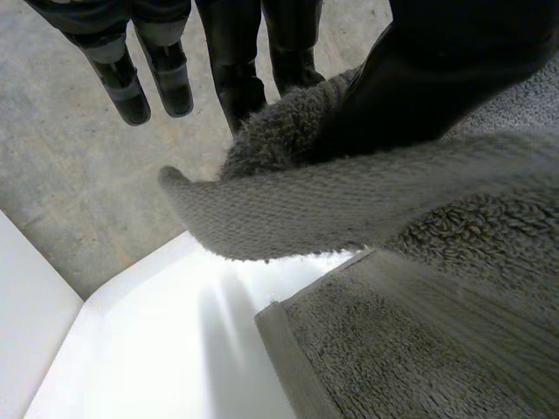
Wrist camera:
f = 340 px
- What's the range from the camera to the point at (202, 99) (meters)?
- Relative to the camera, the point at (202, 99) sits at a depth of 0.540m.
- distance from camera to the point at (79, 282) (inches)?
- From where the picture was taken, the point at (79, 282) is about 21.1in away.
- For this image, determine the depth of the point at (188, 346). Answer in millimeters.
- Along the camera's viewing axis, the point at (188, 346) is 266mm out.
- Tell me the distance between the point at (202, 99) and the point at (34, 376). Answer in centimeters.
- The vector from the point at (202, 99) to the point at (34, 376) has a length of 41.6cm.
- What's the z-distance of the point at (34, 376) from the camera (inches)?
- In camera coordinates, the point at (34, 376) has a depth of 13.8in.
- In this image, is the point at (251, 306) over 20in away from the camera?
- no
